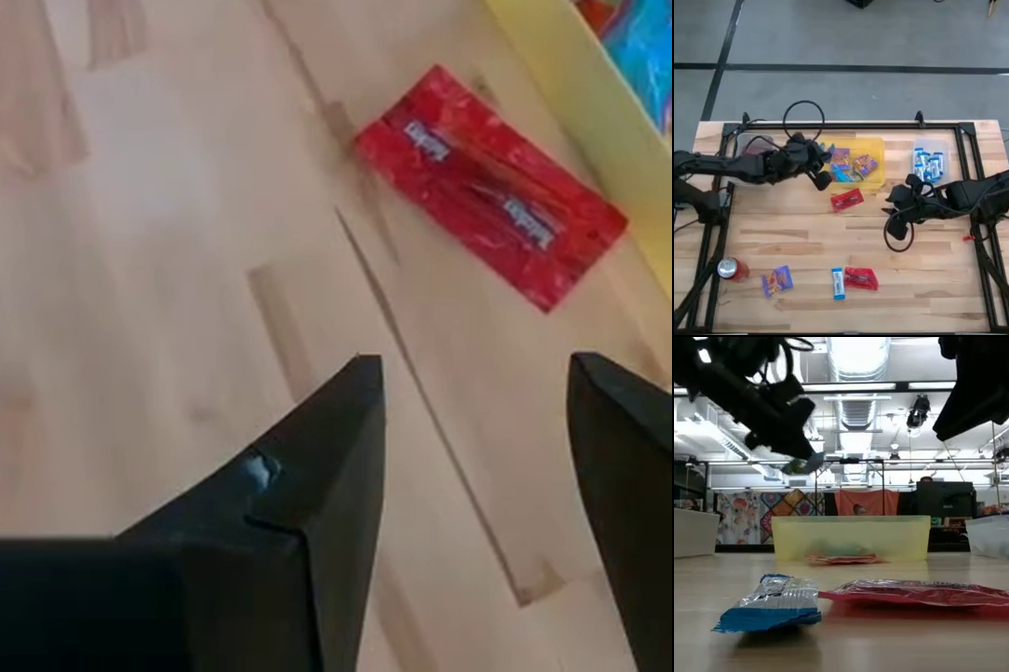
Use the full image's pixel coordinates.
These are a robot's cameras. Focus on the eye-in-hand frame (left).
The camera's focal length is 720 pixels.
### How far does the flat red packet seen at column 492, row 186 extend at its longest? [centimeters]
Approximately 10.9 centimeters

